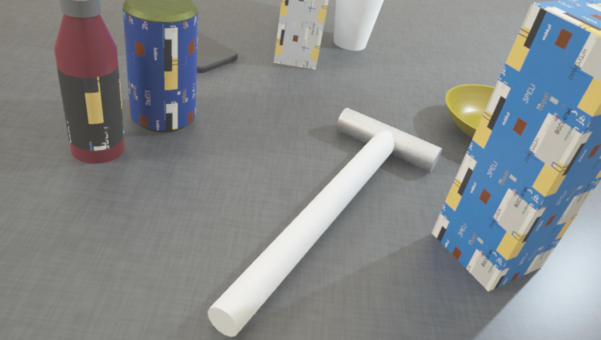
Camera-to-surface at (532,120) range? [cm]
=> 33.7 centimetres or so.
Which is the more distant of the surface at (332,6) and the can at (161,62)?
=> I'd go with the surface at (332,6).
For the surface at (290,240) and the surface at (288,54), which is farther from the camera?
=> The surface at (288,54) lies farther out.
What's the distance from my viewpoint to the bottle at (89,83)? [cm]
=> It's about 40.5 centimetres away.
